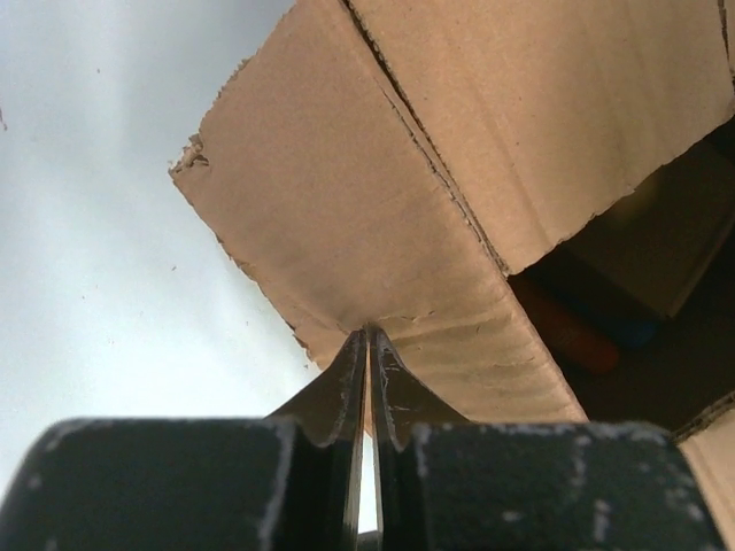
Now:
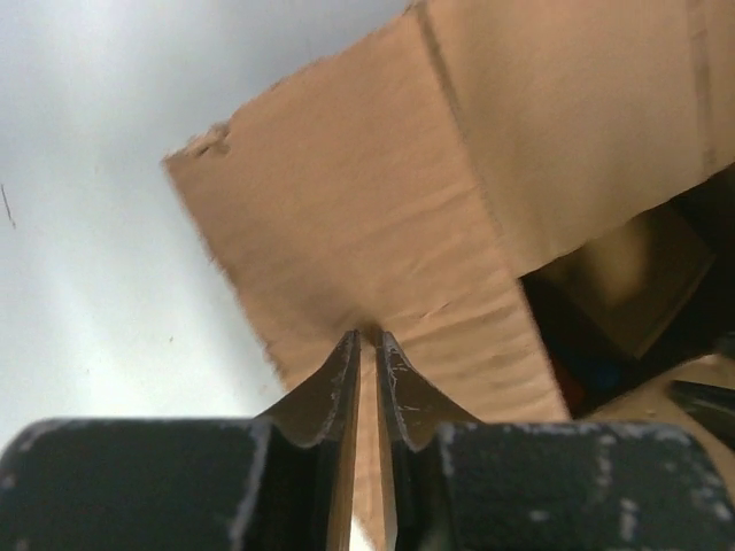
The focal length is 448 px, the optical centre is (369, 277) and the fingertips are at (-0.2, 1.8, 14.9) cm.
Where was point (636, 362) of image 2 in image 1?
[670, 320]
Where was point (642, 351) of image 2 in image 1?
[676, 309]
